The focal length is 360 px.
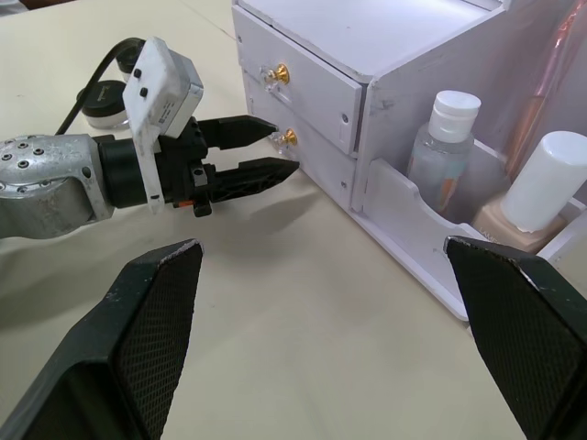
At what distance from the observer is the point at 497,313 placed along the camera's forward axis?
7.8 centimetres

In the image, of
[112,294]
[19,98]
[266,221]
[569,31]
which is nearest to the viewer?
[112,294]

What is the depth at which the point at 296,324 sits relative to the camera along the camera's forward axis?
22.9 cm

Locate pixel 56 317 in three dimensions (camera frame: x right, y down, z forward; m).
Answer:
(-0.156, 0.068, 0.235)

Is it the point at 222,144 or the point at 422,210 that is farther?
the point at 222,144

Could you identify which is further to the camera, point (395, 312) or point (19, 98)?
point (19, 98)

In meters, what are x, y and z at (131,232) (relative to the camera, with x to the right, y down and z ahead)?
(-0.125, 0.014, 0.278)

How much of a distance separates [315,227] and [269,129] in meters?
0.089

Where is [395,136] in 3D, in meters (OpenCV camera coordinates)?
(0.064, -0.049, 0.226)

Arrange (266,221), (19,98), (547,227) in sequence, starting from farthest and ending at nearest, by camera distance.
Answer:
(19,98) > (266,221) > (547,227)

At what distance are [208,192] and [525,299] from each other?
0.669ft

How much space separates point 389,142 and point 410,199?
0.128 ft

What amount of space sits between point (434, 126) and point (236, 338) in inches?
6.68

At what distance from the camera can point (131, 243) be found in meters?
0.271

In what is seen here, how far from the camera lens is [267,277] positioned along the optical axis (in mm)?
252

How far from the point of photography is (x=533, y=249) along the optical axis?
7.00 inches

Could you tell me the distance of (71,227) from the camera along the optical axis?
0.754ft

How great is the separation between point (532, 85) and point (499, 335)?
190 millimetres

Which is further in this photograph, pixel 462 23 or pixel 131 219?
pixel 131 219

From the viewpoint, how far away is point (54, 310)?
9.37 inches

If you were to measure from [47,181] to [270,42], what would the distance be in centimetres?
16.9

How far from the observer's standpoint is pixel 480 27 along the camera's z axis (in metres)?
0.206

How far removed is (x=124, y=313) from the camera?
0.063 meters
